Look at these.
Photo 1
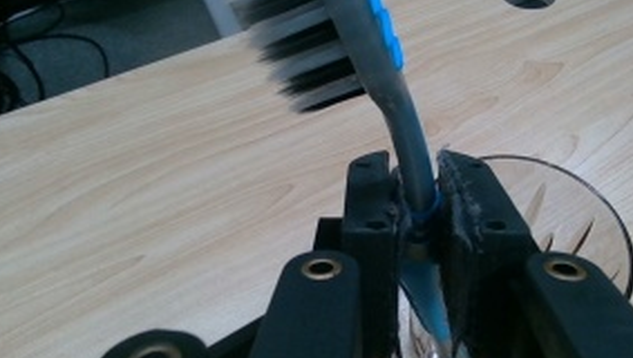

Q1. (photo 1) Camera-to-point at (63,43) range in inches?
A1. 62.4 in

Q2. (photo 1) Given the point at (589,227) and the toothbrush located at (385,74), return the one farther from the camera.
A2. The point at (589,227)

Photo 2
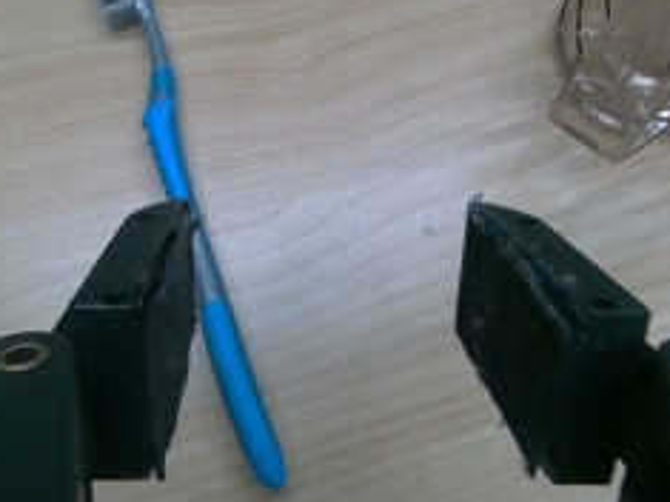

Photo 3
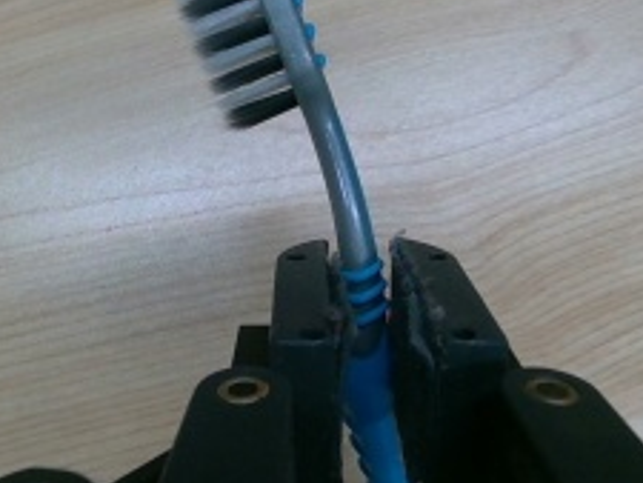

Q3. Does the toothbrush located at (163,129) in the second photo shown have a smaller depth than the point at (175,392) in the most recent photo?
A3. No

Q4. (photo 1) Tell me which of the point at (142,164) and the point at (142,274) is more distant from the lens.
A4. The point at (142,164)

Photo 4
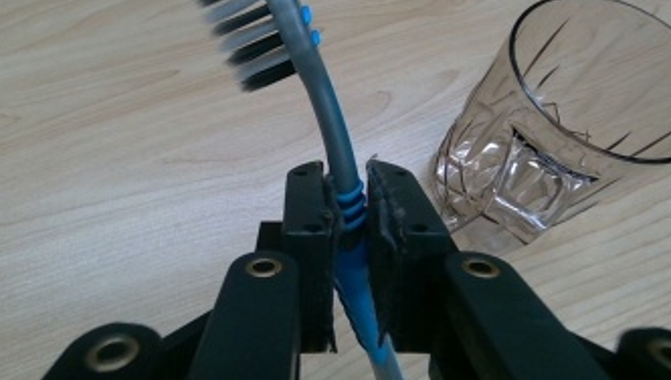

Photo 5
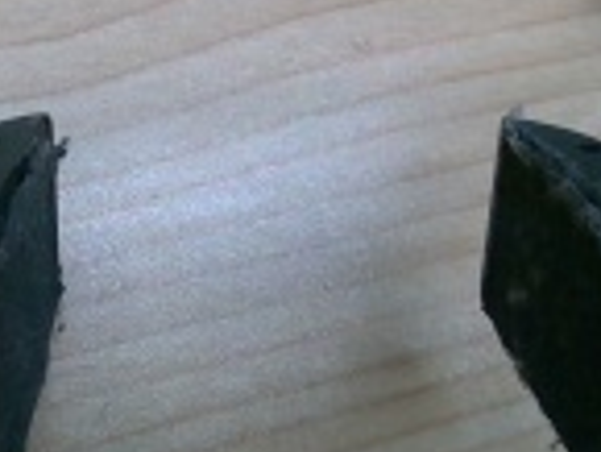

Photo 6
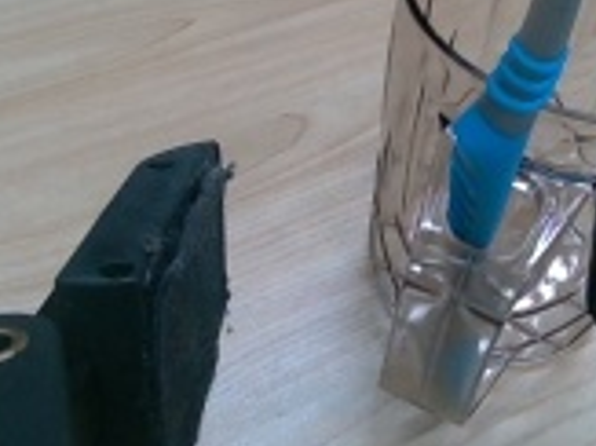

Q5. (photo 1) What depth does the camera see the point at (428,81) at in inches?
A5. 14.3 in

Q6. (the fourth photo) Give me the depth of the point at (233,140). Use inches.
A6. 9.6 in

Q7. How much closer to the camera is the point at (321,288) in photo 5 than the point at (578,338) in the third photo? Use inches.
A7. 1.3 in

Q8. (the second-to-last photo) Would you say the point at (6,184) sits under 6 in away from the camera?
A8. Yes

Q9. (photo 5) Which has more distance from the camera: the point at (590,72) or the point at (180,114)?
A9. The point at (590,72)

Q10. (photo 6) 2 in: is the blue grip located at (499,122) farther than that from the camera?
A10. Yes

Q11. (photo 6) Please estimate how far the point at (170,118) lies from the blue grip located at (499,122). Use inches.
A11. 6.8 in

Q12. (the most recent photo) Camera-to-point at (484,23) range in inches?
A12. 7.9 in

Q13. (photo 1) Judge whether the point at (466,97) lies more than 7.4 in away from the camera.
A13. Yes

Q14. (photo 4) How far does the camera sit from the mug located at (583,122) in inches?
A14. 9.0 in

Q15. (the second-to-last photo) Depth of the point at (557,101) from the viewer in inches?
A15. 5.6 in

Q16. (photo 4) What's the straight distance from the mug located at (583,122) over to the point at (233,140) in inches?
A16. 7.2 in

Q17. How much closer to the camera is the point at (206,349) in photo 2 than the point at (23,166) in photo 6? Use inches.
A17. 3.3 in

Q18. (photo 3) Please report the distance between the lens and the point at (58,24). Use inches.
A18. 6.3 in

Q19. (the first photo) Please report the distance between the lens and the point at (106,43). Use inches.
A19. 61.7 in

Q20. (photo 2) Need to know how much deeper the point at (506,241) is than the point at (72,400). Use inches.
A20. 1.3 in

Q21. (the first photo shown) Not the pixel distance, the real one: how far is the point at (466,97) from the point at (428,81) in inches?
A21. 1.3 in

